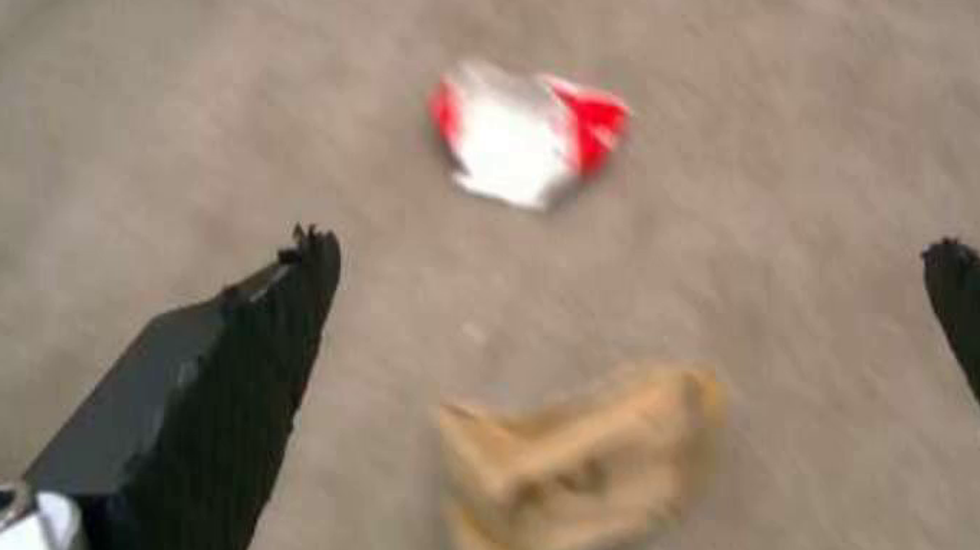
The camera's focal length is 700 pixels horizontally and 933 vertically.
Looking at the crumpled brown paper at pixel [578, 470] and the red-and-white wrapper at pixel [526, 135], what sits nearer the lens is the crumpled brown paper.
